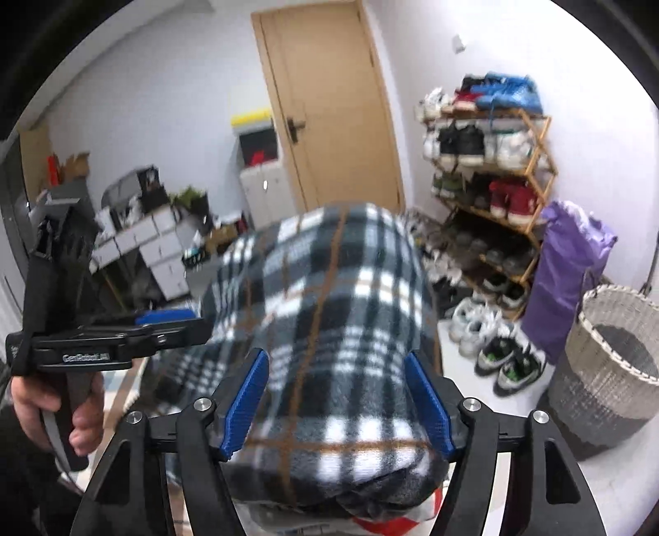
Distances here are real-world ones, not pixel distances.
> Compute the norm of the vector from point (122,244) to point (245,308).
195.3 centimetres.
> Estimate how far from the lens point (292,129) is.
175.7 centimetres.
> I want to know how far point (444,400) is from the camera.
7.2 centimetres.
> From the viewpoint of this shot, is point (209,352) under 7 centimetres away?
No.
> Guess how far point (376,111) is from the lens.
182.4 centimetres.
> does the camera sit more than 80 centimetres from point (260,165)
Yes.
